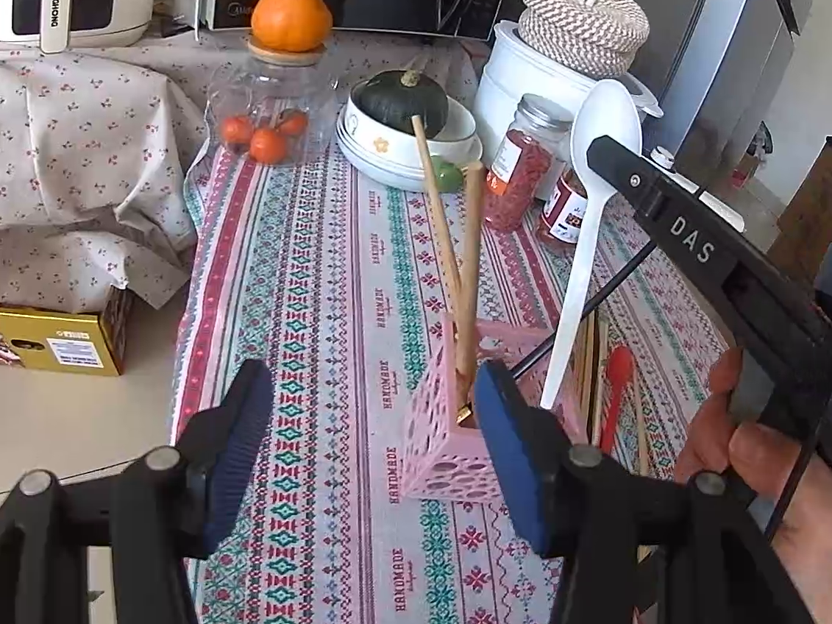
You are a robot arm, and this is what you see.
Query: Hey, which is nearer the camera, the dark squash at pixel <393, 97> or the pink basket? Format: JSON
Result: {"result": "pink basket"}
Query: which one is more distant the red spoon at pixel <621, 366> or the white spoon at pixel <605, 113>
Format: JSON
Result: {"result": "red spoon"}
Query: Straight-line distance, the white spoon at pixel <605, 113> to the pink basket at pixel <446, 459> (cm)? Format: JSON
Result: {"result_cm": 18.9}
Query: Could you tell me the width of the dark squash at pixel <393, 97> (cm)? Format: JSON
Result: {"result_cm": 10.0}
